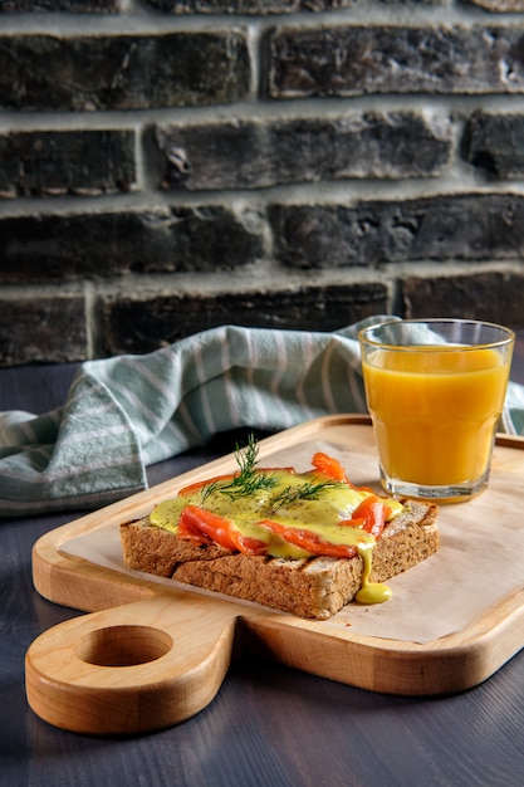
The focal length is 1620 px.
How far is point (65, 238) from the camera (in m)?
1.160
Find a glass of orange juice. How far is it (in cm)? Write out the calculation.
Location: (435, 402)
Opposite edges: (434, 499), (437, 319)
Size in pixels = √((437 - 434)² + (499 - 319)²) = 180 px
Actual size ≈ 9.3 cm
Depth = focal length × actual size / size in pixels = 1620 × 9.3 / 180 = 83.7 cm
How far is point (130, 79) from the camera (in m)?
1.147
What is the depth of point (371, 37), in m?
1.193
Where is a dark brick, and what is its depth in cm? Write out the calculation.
Location: (302, 150)
Opposite edges: (163, 155), (450, 142)
Size in pixels = √((450 - 163)² + (155 - 142)²) = 287 px
Actual size ≈ 21.1 cm
Depth = focal length × actual size / size in pixels = 1620 × 21.1 / 287 = 119.1 cm
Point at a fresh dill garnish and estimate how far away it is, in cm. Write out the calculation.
Location: (244, 475)
Opposite edges: (202, 500), (258, 455)
Size in pixels = √((258 - 202)² + (500 - 455)²) = 72 px
Actual size ≈ 3.3 cm
Depth = focal length × actual size / size in pixels = 1620 × 3.3 / 72 = 74.2 cm
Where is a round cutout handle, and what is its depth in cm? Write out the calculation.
Location: (131, 664)
Opposite edges: (28, 694), (234, 634)
Size in pixels = √((234 - 28)² + (694 - 634)²) = 215 px
Actual size ≈ 8.5 cm
Depth = focal length × actual size / size in pixels = 1620 × 8.5 / 215 = 64.0 cm
